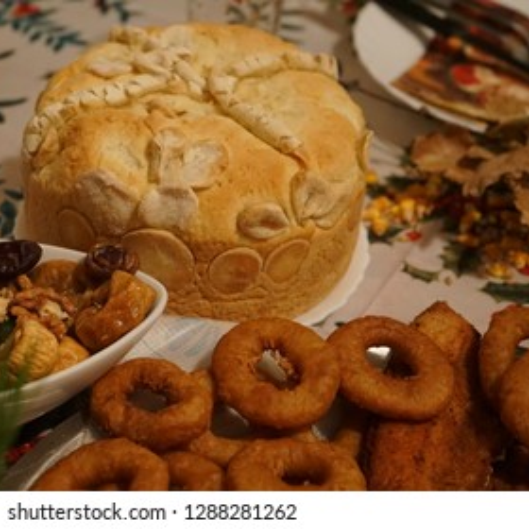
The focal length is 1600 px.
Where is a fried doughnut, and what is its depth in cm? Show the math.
Pixel: (106, 469)
Endpoints: (33, 484), (165, 465)
Size in the image = sqrt((165 - 33)^2 + (484 - 465)^2) = 133 px
Real size ≈ 7.4 cm
Distance from the camera = focal length * real size / size in the image = 1600 * 7.4 / 133 = 89.0 cm
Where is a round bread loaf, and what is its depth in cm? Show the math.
Pixel: (203, 165)
Endpoints: (36, 112), (358, 214)
Size in the image = sqrt((358 - 36)^2 + (214 - 112)^2) = 338 px
Real size ≈ 22.2 cm
Distance from the camera = focal length * real size / size in the image = 1600 * 22.2 / 338 = 105.1 cm
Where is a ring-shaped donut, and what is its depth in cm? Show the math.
Pixel: (293, 467)
Endpoints: (229, 465), (359, 469)
Size in the image = sqrt((359 - 229)^2 + (469 - 465)^2) = 130 px
Real size ≈ 7.3 cm
Distance from the camera = focal length * real size / size in the image = 1600 * 7.3 / 130 = 89.8 cm
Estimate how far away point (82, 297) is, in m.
0.971
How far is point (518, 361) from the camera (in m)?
0.931
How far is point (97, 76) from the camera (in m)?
1.118
